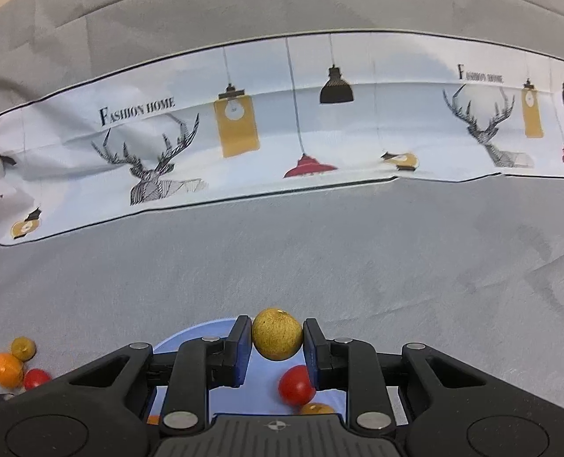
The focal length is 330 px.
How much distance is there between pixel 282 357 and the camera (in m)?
0.130

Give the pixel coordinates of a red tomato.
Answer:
(37, 378)

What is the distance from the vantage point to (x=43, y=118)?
1.427 ft

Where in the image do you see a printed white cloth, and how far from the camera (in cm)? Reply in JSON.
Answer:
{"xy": [281, 130], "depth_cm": 53.0}

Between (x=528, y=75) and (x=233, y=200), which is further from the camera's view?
(x=528, y=75)

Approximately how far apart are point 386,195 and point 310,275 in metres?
0.172

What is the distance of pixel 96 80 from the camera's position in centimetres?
43.6

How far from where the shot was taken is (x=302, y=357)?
25.8cm

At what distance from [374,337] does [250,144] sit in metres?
0.373

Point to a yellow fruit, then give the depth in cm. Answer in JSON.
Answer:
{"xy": [23, 347], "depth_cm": 25.1}

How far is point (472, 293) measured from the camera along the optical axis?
0.297 meters

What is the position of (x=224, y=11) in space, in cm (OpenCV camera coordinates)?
(-8.8, -34.2, 42.7)

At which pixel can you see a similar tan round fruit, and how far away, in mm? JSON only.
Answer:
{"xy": [277, 332], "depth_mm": 130}

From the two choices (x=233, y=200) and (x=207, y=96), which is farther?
(x=207, y=96)

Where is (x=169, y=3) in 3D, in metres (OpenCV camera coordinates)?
(-0.174, -0.359, 0.407)

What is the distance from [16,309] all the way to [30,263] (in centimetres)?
8.7

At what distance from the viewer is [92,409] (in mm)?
51

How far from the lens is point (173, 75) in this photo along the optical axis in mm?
462

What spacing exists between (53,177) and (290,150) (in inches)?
16.81

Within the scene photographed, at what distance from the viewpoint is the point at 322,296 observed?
0.316 meters

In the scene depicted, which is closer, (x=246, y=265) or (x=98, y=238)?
(x=246, y=265)
